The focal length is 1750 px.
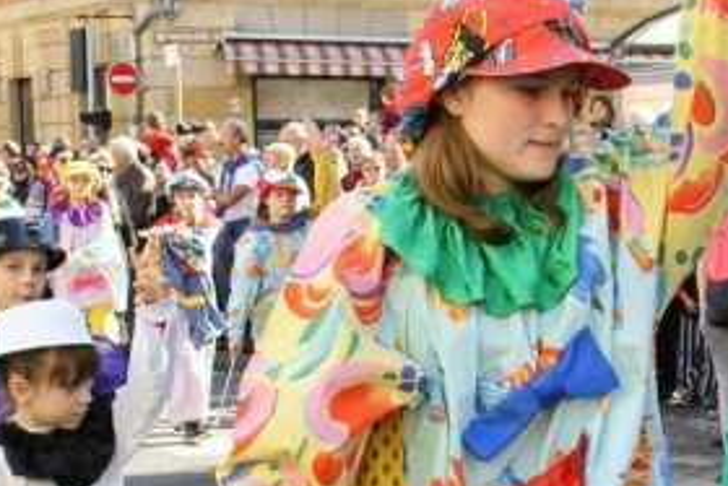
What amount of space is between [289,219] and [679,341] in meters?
3.00

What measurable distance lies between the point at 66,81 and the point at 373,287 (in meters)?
28.1

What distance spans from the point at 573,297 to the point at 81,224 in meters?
10.3

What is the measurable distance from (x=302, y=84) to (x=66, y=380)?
23.4 metres

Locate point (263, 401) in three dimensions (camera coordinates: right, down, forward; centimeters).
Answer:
(-14, 22, 243)

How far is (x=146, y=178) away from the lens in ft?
55.4

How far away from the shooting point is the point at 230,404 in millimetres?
13656

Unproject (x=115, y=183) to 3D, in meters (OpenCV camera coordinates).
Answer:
(-2.31, -0.55, 16.77)

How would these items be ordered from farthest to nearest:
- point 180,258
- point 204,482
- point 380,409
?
point 180,258 → point 204,482 → point 380,409

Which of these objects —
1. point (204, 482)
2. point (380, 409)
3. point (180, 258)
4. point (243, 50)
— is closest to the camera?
point (380, 409)

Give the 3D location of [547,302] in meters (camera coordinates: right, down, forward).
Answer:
(0.26, 0.08, 2.47)

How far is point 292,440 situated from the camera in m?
2.37

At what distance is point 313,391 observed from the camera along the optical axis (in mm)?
2389

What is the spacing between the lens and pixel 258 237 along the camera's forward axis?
12103mm

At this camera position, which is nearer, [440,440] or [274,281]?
[440,440]

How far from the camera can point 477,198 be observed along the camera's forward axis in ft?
8.24

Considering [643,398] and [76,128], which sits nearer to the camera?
[643,398]

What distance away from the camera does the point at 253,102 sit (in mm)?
27300

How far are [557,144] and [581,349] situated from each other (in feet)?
1.00

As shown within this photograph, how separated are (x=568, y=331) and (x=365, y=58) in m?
25.1

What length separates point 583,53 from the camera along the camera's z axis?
2524 mm

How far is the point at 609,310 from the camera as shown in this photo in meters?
2.51

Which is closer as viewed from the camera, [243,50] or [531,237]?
[531,237]
